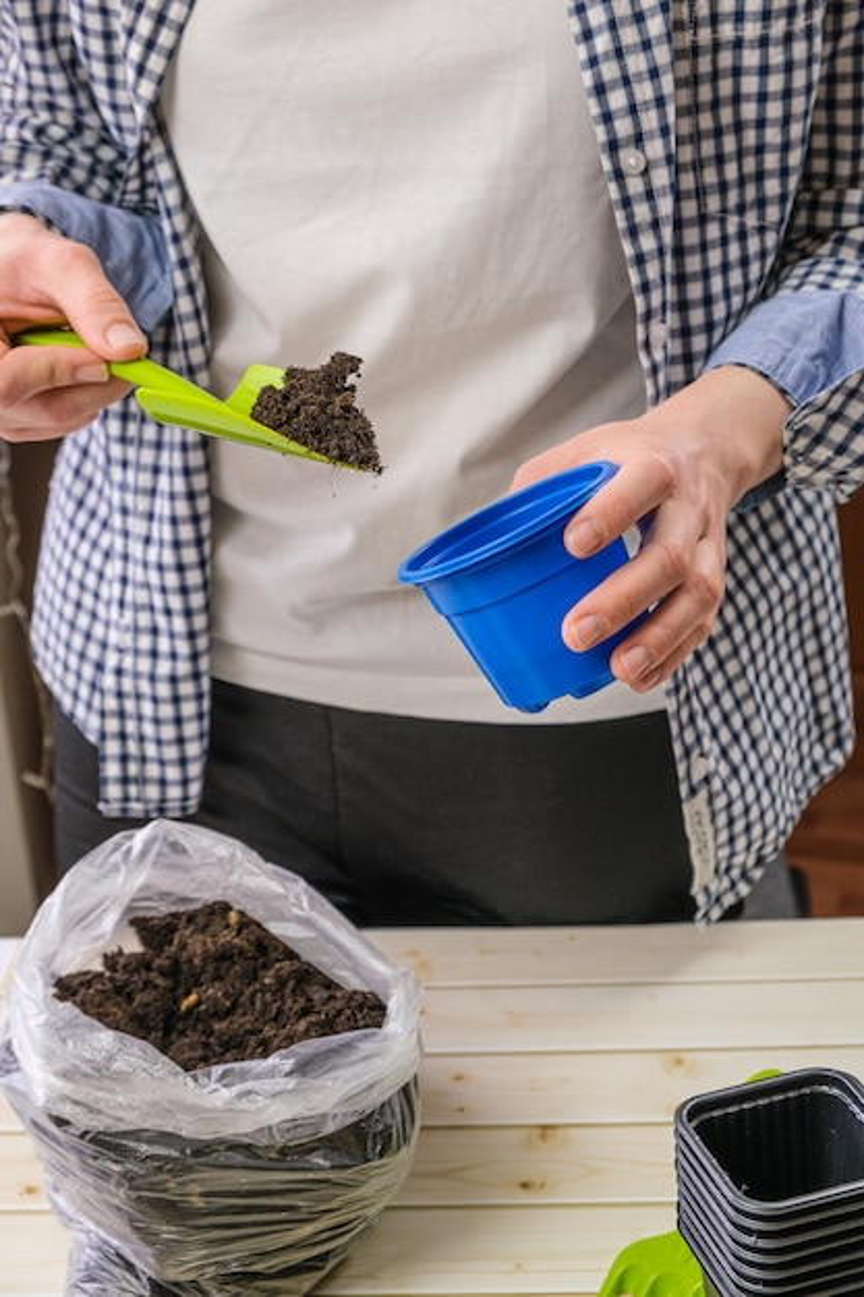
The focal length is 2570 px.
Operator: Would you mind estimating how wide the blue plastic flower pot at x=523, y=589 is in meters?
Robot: 0.11 m
